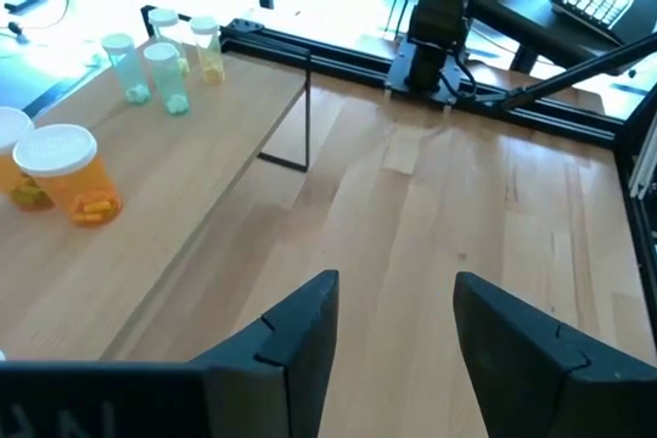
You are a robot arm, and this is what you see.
the tiny bottle @ (117,43) offset from fingertips: 22.4 cm left / 8.7 cm up / 27.5 cm forward.
the white cap @ (55,151) offset from fingertips: 20.9 cm left / 1.3 cm up / 15.5 cm forward.
